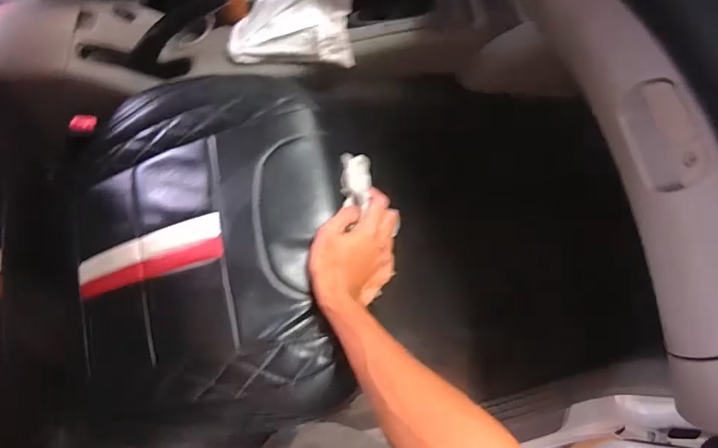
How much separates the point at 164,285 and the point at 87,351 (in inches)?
6.14

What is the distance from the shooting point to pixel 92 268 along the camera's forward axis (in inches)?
21.43

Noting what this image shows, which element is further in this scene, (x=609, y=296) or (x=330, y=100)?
(x=609, y=296)

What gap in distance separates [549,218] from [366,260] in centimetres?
53.4

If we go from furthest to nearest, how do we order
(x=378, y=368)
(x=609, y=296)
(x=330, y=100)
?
(x=609, y=296)
(x=330, y=100)
(x=378, y=368)

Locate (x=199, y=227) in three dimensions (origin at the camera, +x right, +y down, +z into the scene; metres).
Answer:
(-0.193, 0.002, 0.532)

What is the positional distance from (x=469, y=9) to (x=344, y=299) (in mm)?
476

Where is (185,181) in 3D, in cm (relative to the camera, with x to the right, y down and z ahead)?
(-22.2, -5.8, 55.2)

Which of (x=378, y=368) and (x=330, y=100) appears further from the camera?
(x=330, y=100)

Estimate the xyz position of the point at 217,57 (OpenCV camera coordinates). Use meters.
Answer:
(-0.227, -0.269, 0.672)

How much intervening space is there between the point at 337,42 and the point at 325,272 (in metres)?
0.336

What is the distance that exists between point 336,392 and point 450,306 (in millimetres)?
422

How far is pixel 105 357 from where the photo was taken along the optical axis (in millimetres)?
509

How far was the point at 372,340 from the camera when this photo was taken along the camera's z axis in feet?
1.359

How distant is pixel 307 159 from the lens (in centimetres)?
56.2

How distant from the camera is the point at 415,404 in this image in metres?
0.338

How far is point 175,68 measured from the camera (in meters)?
0.637

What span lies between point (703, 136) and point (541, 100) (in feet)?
1.748

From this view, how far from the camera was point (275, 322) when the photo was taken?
497 mm

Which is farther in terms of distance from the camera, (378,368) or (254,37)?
(254,37)

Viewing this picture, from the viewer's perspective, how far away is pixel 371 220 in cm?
52.4

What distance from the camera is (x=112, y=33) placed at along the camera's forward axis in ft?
1.825

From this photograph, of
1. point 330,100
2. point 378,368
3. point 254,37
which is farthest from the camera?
point 330,100
